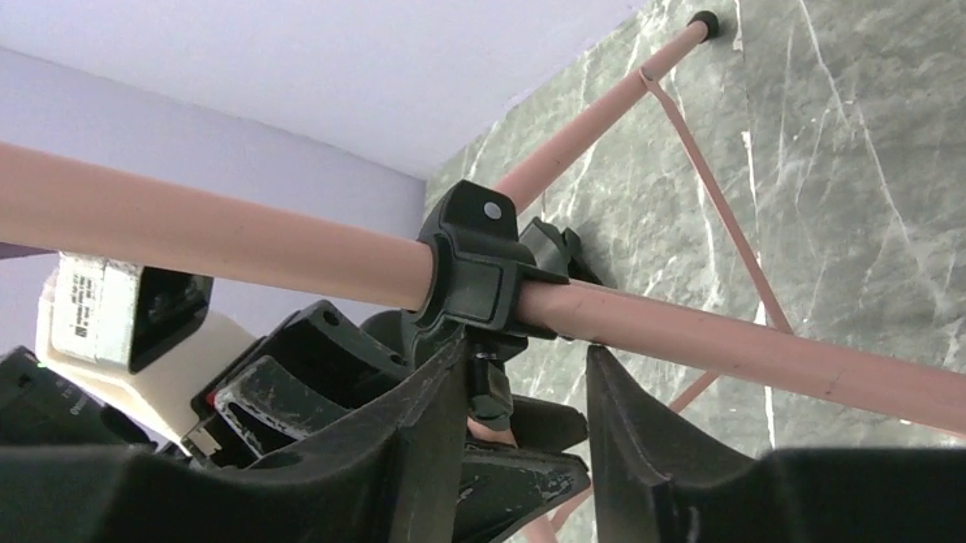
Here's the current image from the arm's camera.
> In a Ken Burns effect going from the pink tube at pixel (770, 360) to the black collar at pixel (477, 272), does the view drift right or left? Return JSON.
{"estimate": "left"}
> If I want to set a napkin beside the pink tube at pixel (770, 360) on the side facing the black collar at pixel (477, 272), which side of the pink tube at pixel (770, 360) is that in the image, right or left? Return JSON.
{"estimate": "left"}
